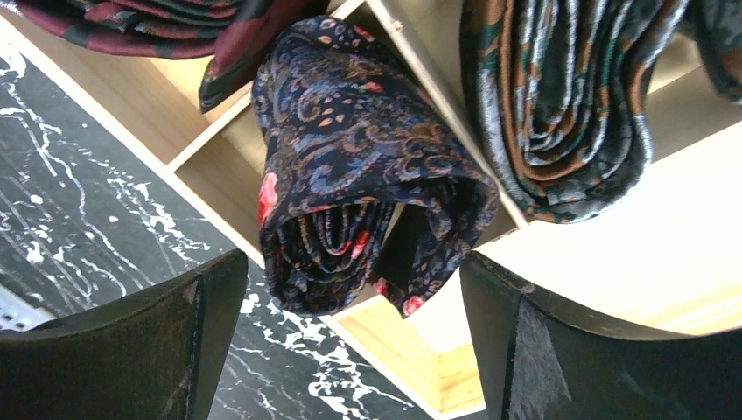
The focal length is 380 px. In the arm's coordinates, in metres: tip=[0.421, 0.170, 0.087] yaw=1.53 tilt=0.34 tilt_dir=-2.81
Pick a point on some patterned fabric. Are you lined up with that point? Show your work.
Patterned fabric: at (367, 153)
Where the gripper would land: (357, 237)
Error right in the image ≈ 0.010 m
Error up in the image ≈ 0.056 m
Image right, in the arm's axes = (cos(yaw), sin(yaw)) = (cos(1.53), sin(1.53)) = (0.041, 0.999)
Image up, in the arm's axes = (-sin(yaw), cos(yaw)) = (-0.999, 0.041)
Move = error right × image right + error up × image up = 0.010 × (0.041, 0.999) + 0.056 × (-0.999, 0.041) = (-0.056, 0.012) m
Target = tip + move = (0.421, 0.170) + (-0.056, 0.012) = (0.365, 0.182) m
Length of the move = √((-0.056)² + 0.012²) = 0.057 m
Lined up (within 0.02 m)? 0.057 ≥ 0.02, so no
